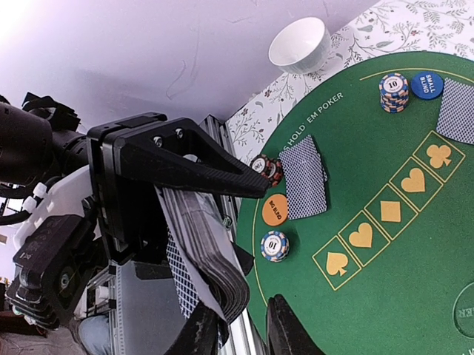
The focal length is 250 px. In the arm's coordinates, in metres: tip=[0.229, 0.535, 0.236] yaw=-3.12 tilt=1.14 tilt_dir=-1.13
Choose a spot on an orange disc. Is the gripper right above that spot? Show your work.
Orange disc: at (275, 206)
Where the gripper would land: (241, 304)
Gap right in the image ≈ -0.115 m (measured parallel to the ground, though from here the point appears right of the landing spot)
Gap up in the image ≈ 0.147 m
Image right, in the arm's axes = (cos(yaw), sin(yaw)) = (cos(-3.12), sin(-3.12)) = (-1.000, -0.022)
Image up, in the arm's axes = (-sin(yaw), cos(yaw)) = (0.022, -1.000)
Move = gap right · image right + gap up · image up = -0.115 · (-1.000, -0.022) + 0.147 · (0.022, -1.000) = (0.118, -0.144) m
New position = tip + move = (0.229, 0.535) + (0.118, -0.144) = (0.347, 0.391) m
Length of the move = √(0.118² + (-0.144)²) = 0.186 m
Lined up (within 0.02 m)? 0.186 ≥ 0.02, so no
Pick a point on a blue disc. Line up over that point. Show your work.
Blue disc: at (426, 83)
Where the gripper would land: (241, 304)
Gap right in the image ≈ 0.156 m
Gap up in the image ≈ 0.231 m
Image right, in the arm's axes = (cos(yaw), sin(yaw)) = (cos(-3.12), sin(-3.12)) = (-1.000, -0.022)
Image up, in the arm's axes = (-sin(yaw), cos(yaw)) = (0.022, -1.000)
Move = gap right · image right + gap up · image up = 0.156 · (-1.000, -0.022) + 0.231 · (0.022, -1.000) = (-0.151, -0.234) m
New position = tip + move = (0.229, 0.535) + (-0.151, -0.234) = (0.078, 0.301) m
Length of the move = √((-0.151)² + (-0.234)²) = 0.278 m
Lined up to begin with (within 0.02 m)? 0.278 ≥ 0.02, so no
